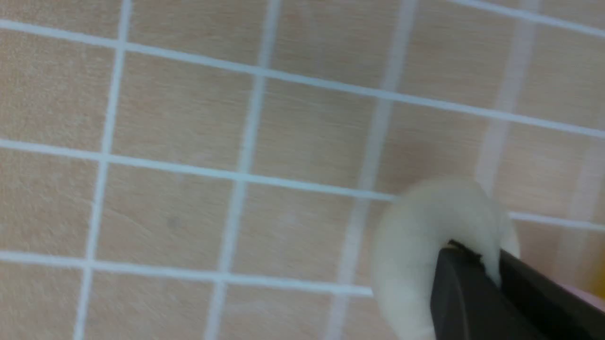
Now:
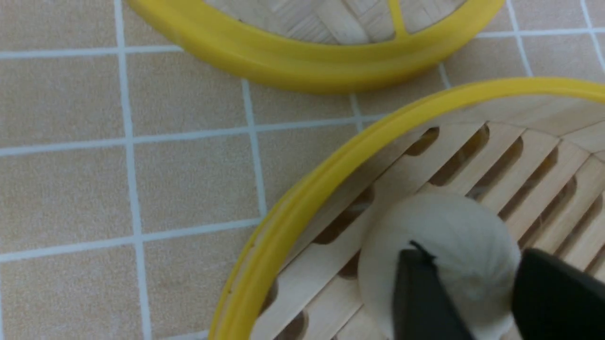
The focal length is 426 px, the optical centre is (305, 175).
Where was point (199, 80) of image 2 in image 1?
out of view
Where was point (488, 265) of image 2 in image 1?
moved
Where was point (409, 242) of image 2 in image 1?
moved
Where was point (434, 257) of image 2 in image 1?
on the gripper
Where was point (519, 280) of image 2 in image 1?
on the gripper
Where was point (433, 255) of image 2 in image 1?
on the gripper
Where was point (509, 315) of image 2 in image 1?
on the gripper
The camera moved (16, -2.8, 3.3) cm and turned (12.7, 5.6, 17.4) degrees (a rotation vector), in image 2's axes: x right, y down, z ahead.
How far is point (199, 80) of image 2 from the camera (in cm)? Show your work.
Match in image 1: out of view, so can't triangulate
Depth ≈ 18.2 cm
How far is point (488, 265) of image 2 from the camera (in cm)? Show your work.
Match in image 1: it moved, so can't triangulate
Depth ≈ 11.5 cm
